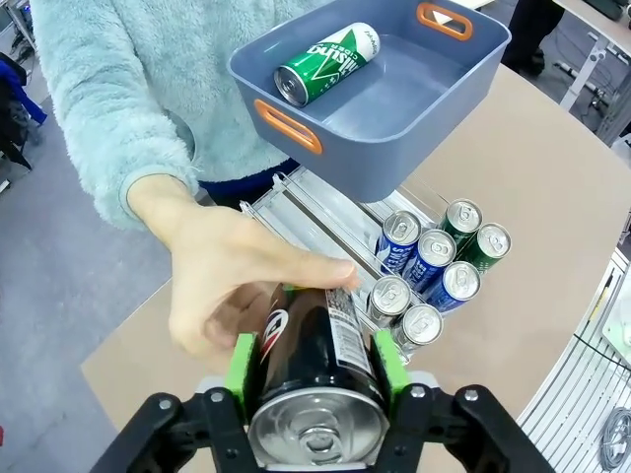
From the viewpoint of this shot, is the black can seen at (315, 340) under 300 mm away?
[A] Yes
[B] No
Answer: [A] Yes
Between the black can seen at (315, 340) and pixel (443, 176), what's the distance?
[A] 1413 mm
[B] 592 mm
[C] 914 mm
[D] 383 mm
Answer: [B] 592 mm
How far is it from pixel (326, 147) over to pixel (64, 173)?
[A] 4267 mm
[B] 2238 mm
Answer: [B] 2238 mm
